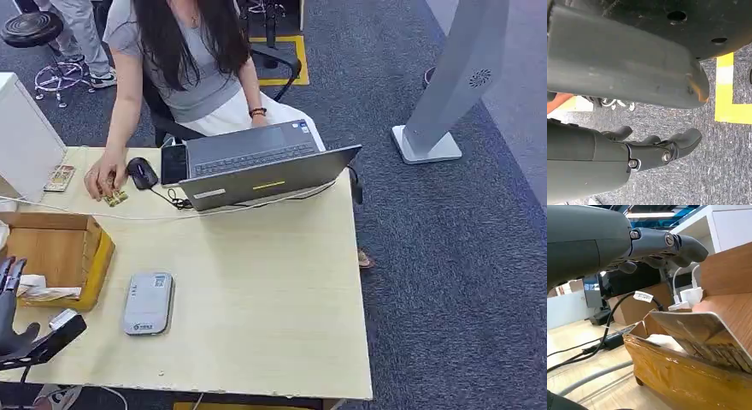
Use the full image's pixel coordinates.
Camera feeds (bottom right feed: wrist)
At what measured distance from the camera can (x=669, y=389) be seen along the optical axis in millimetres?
192

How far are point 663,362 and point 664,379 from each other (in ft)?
0.077

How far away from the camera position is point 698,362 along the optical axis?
0.438 feet

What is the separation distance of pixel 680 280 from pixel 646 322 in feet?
1.347

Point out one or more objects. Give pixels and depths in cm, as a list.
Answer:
- card [706, 342]: 10.3 cm

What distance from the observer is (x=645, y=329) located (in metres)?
0.268

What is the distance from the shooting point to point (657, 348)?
0.189m

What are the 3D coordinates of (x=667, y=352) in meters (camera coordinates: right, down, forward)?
(0.017, 0.042, 0.173)

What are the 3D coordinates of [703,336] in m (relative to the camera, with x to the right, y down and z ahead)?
(0.029, 0.016, 0.100)

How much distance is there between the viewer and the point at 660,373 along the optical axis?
19.7cm

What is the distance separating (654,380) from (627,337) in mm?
65

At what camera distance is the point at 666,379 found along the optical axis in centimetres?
19.0

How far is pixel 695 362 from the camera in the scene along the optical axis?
0.448 ft

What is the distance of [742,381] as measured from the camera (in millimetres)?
103
